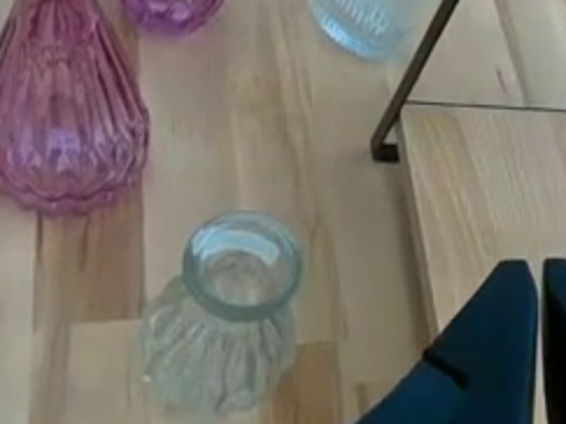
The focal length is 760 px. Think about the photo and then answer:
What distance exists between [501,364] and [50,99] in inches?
11.14

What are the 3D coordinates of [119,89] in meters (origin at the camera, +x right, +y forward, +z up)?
(-0.066, 0.341, 0.052)

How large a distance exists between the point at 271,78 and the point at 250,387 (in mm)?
180

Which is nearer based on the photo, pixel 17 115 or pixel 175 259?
pixel 17 115

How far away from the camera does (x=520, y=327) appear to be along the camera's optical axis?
7.8cm

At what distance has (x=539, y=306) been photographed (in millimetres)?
86

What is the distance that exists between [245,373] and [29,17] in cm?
15.2

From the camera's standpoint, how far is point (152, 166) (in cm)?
38.8

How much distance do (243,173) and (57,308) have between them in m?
0.104

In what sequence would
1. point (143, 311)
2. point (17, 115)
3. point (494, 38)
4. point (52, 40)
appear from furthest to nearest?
point (494, 38) > point (143, 311) > point (17, 115) > point (52, 40)

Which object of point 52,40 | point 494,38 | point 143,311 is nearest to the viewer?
point 52,40

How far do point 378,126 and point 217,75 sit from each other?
3.54 inches

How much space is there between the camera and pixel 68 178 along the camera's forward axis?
35.1cm

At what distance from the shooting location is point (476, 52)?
1.515ft

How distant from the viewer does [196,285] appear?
0.248m

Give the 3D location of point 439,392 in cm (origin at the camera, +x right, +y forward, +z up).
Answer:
(1.4, 6.6, -1.6)

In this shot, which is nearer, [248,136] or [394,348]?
[394,348]

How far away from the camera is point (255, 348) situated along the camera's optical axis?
0.288 m

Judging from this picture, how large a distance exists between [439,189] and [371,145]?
0.220 ft

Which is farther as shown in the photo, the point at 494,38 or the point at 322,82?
the point at 494,38

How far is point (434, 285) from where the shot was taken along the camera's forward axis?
336 mm

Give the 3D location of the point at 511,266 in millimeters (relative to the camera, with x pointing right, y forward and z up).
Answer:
(30, 97, -7)

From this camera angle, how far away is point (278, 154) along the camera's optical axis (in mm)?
404
